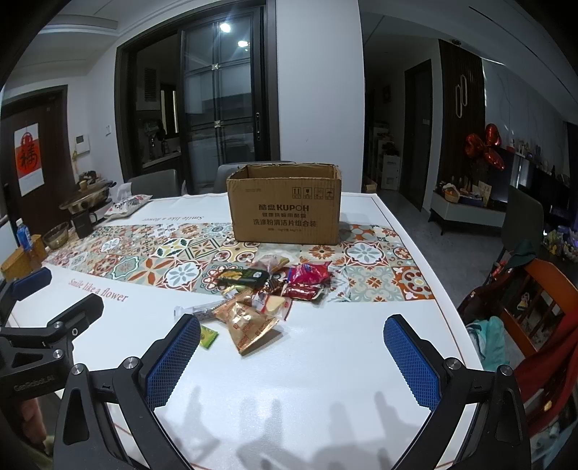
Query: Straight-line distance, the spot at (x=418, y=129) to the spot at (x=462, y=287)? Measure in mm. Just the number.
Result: 2354
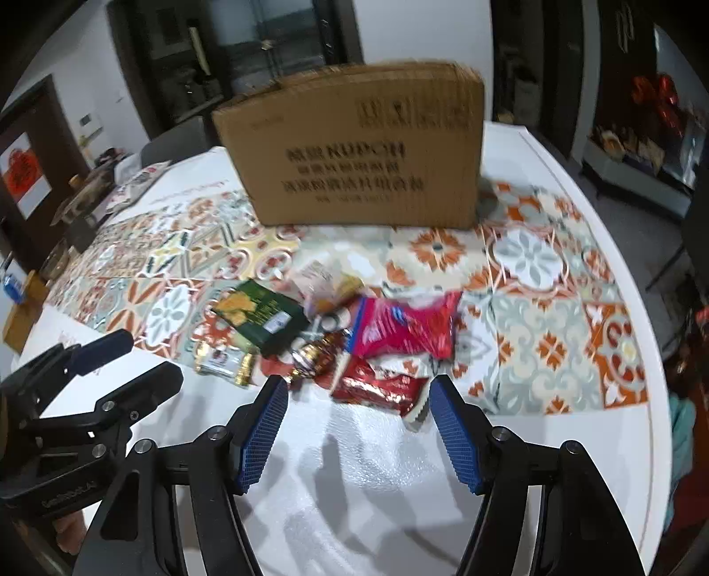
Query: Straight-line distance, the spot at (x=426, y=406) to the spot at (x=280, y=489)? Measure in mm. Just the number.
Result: 110
